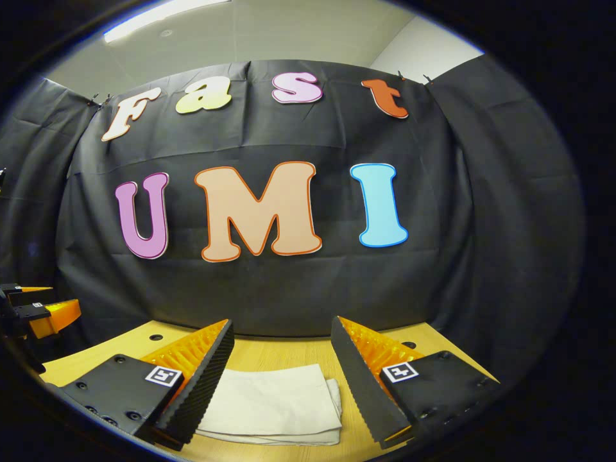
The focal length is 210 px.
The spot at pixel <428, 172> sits 627mm from the camera.
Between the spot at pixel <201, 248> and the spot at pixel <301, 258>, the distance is 291mm.
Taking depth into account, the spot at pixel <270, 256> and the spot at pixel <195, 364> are 476mm apart.
